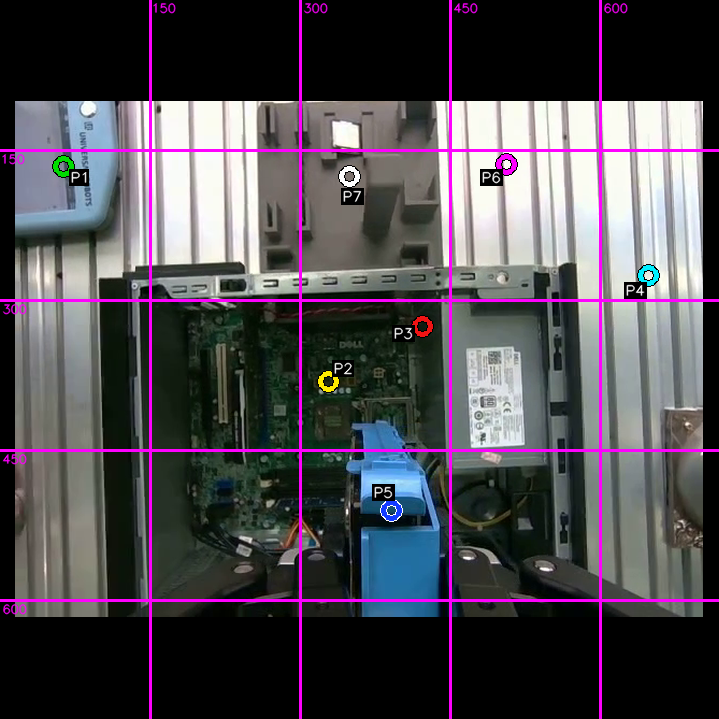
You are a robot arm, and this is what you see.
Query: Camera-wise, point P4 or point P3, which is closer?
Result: Point P3.
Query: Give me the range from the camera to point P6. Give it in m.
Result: 0.500 m.
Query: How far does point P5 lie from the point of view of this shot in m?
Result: 0.122 m.
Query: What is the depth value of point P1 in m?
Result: 0.461 m.
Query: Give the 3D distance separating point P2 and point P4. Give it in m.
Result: 0.396 m.
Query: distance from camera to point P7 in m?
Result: 0.487 m.
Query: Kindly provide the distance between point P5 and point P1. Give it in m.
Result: 0.539 m.
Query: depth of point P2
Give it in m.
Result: 0.471 m.
